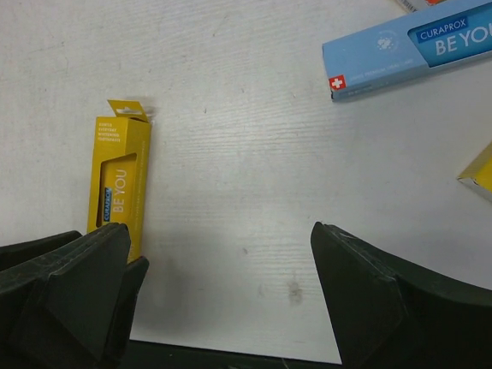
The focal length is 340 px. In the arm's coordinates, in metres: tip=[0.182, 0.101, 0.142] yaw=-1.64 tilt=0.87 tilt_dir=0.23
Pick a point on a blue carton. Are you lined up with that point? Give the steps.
Blue carton: at (447, 34)
Where the gripper would land if it went straight down: (272, 197)
Error right in the picture ≈ 0.120 m
Error up in the picture ≈ 0.116 m
Picture right, in the arm's axes = (cos(yaw), sin(yaw)) = (cos(-1.64), sin(-1.64)) = (-0.069, -0.998)
Picture up, in the arm's axes = (-sin(yaw), cos(yaw)) = (0.998, -0.069)
Move = error right × picture right + error up × picture up = 0.120 × (-0.069, -0.998) + 0.116 × (0.998, -0.069) = (0.107, -0.128) m
New position = tip + move = (0.182, 0.101) + (0.107, -0.128) = (0.289, -0.027) m
Distance to move = √(0.107² + (-0.128)²) = 0.167 m
Lined up (within 0.02 m)? 0.167 ≥ 0.02, so no
